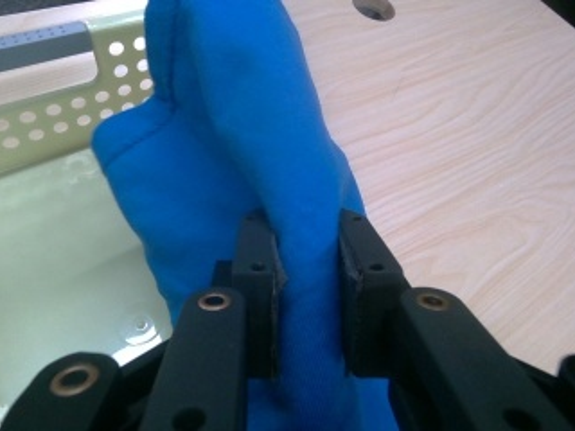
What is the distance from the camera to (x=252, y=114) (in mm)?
94

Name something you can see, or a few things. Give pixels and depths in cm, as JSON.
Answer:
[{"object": "blue cloth", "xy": [241, 115], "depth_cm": 9.4}, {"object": "basket floor", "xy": [17, 288], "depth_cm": 21.0}]

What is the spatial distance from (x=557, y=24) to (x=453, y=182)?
1.106ft

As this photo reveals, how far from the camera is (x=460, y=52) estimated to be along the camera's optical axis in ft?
1.401

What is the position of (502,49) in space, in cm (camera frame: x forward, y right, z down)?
(44.8, 23.8, -18.5)

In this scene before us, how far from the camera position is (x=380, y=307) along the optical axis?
0.248 ft

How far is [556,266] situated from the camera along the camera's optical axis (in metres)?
0.316

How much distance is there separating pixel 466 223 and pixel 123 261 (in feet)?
0.838

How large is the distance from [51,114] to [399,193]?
0.827ft

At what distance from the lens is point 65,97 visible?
228 millimetres

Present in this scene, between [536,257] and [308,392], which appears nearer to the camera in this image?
[308,392]

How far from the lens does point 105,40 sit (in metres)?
0.217

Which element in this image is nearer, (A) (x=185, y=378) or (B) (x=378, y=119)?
(A) (x=185, y=378)

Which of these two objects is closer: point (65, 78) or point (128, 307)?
point (128, 307)

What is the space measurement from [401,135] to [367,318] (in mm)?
295

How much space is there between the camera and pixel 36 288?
21.3 cm

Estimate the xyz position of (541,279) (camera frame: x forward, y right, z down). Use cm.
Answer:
(30.7, 19.2, 4.8)

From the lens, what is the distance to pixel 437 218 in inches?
12.24
